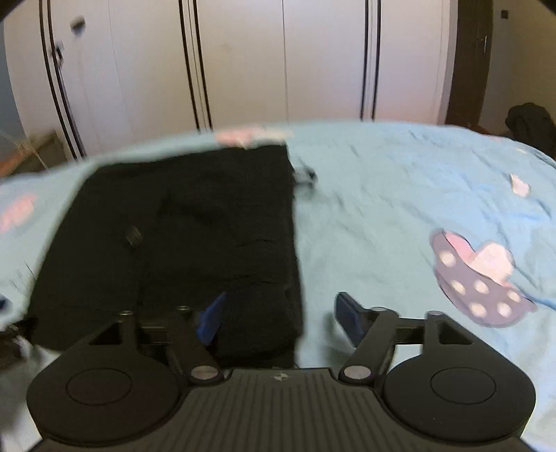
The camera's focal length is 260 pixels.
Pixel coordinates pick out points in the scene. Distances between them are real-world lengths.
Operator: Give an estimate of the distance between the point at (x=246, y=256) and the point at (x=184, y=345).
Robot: I get 108 millimetres.
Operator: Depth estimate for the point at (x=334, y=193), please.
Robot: Somewhere near 298 millimetres.
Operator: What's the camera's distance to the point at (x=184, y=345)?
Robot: Somewhere near 69 millimetres.
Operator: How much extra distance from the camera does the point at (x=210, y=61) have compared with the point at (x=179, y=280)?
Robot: About 744 millimetres further away.
